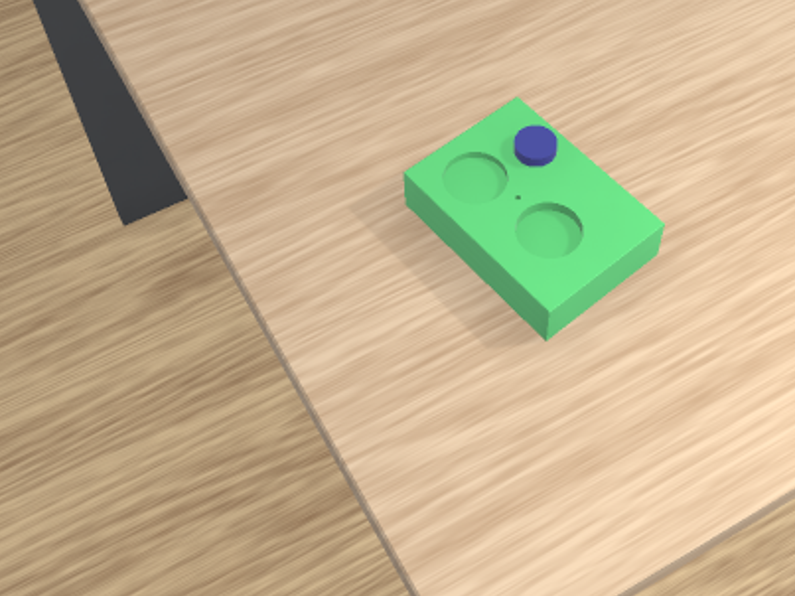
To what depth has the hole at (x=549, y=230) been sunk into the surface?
About 10 mm
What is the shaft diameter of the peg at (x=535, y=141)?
About 33 mm
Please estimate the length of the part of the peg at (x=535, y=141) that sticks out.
About 10 mm
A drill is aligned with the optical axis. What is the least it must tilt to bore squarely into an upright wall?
About 58 degrees
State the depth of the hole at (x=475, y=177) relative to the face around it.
About 7 mm
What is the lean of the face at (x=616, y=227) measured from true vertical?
About 90 degrees
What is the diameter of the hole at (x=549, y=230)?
About 50 mm
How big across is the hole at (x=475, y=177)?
About 49 mm
